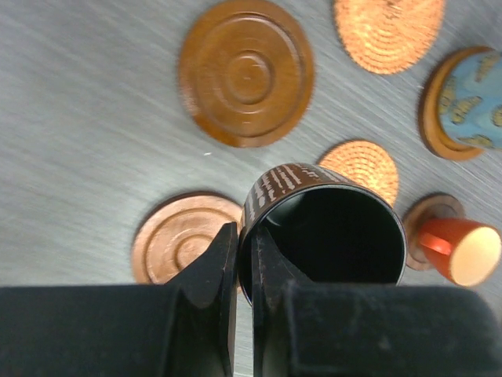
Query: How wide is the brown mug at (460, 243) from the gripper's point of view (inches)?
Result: approximately 2.3 in
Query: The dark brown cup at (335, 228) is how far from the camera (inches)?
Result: approximately 7.1 in
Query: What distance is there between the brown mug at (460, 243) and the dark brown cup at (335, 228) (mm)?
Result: approximately 193 mm
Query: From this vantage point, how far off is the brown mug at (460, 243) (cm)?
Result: approximately 30.5 cm
